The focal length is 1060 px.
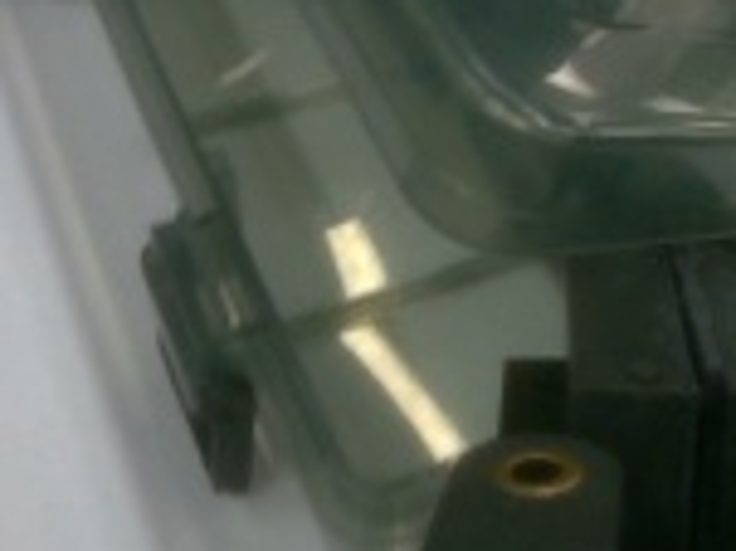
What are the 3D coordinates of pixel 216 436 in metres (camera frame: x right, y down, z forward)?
(-0.018, 0.020, 0.138)

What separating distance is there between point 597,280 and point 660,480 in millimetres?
21

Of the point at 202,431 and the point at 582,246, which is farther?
the point at 202,431

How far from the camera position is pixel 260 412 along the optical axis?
0.13 m

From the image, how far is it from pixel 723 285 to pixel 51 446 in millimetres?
104

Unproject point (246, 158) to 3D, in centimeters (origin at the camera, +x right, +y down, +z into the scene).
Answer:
(-2.0, -2.0, 18.9)

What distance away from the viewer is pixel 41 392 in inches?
6.41

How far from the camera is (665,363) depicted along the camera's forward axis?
80mm

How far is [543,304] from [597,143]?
87 mm

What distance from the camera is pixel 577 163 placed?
0.09m

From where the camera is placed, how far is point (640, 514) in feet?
0.26

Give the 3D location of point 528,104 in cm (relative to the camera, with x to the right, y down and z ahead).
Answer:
(1.3, -1.4, 8.5)

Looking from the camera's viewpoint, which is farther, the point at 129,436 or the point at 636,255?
the point at 129,436

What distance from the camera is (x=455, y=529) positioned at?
0.07 meters

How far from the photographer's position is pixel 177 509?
0.497ft

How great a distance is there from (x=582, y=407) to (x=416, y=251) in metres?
0.10

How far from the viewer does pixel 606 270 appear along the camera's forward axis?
0.09 m

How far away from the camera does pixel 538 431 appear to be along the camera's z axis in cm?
8.3

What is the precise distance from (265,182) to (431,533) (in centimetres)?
12.5
